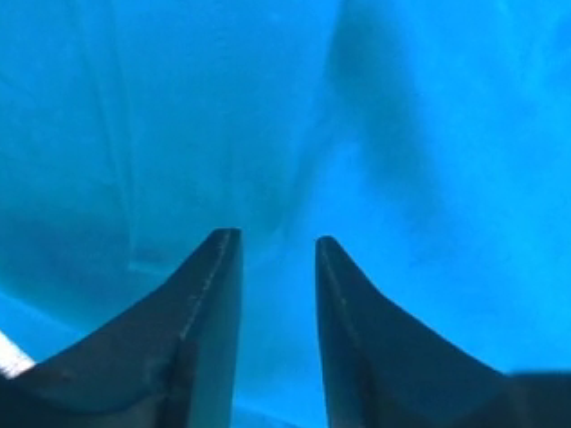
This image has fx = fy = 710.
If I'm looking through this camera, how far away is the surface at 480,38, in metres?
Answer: 0.148m
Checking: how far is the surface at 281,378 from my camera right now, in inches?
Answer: 8.4in
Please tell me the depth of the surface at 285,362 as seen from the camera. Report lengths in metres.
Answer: 0.211m
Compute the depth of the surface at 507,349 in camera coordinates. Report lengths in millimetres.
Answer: 205mm
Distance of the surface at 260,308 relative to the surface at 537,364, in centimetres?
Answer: 8.3cm
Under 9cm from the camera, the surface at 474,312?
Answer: nope
